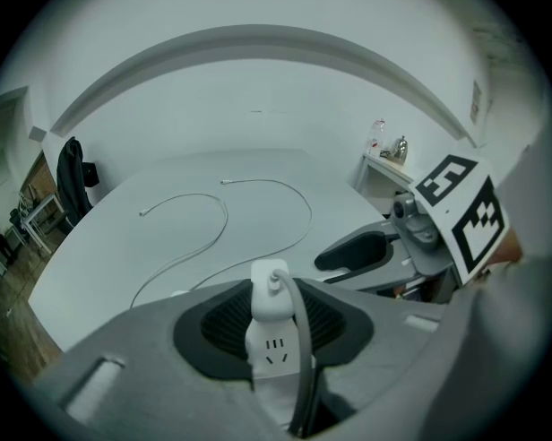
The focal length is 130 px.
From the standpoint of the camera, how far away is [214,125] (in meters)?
0.73

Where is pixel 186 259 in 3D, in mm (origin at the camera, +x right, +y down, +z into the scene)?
(-150, 67, 199)

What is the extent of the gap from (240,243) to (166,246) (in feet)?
0.48

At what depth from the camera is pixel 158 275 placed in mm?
167

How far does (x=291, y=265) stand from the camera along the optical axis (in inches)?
8.20

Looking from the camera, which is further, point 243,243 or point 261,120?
point 261,120

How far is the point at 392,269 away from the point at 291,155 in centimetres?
75.9

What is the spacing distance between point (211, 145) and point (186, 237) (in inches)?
33.25

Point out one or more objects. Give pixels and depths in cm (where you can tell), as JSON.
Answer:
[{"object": "small white charger block", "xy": [269, 282], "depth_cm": 10.8}, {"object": "thick grey cable", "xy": [302, 348]}, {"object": "thin white wire", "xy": [223, 225]}]

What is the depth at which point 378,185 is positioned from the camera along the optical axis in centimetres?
115.3

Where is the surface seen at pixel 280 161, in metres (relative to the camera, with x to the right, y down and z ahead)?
(0.025, -0.283, 0.616)

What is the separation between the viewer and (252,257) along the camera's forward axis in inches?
8.47

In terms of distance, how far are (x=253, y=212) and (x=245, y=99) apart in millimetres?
840

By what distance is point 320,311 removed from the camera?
7.4 cm

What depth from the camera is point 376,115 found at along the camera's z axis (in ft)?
2.49

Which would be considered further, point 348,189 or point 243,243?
point 348,189

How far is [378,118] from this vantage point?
779 millimetres

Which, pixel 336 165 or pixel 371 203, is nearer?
pixel 336 165
